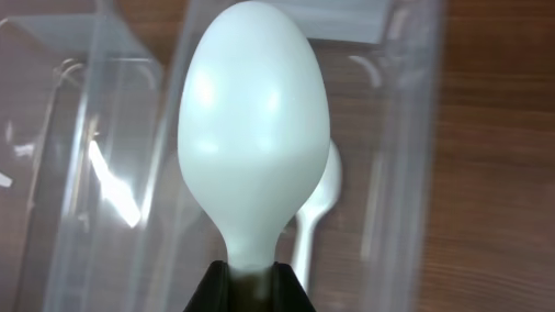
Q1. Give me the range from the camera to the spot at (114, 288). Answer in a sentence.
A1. The spot at (114, 288) appears at a camera distance of 27.6 centimeters.

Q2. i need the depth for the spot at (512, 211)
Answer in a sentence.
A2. The distance from the camera to the spot at (512, 211) comes out to 24.9 centimeters.

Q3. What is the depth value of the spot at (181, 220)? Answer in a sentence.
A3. Measured from the camera, the spot at (181, 220) is 27.7 centimeters away.

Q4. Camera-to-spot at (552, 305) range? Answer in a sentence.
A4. Relative to the camera, the spot at (552, 305) sits at a depth of 23.8 centimeters.

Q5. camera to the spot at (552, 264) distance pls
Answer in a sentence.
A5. From the viewpoint of this photo, the spot at (552, 264) is 24.2 centimeters away.

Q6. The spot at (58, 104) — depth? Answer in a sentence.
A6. The camera is separated from the spot at (58, 104) by 30.9 centimeters.

